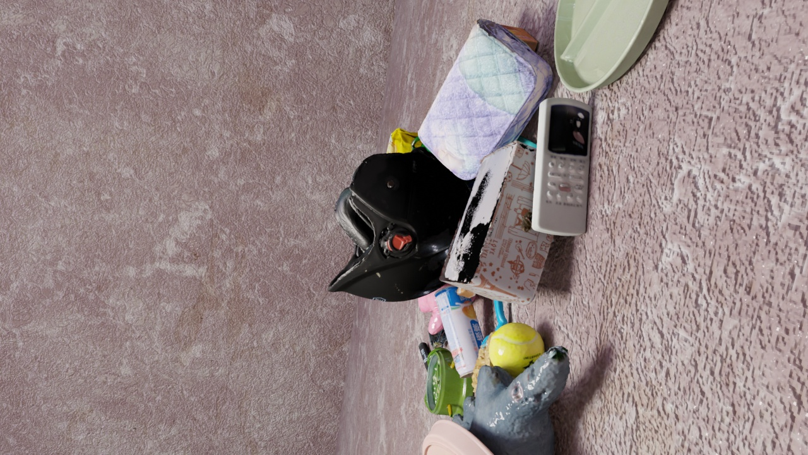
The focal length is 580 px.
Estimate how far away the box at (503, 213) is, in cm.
76.0
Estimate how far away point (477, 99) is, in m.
0.77
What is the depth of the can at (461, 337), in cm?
88.1
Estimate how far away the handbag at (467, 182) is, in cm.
105.4
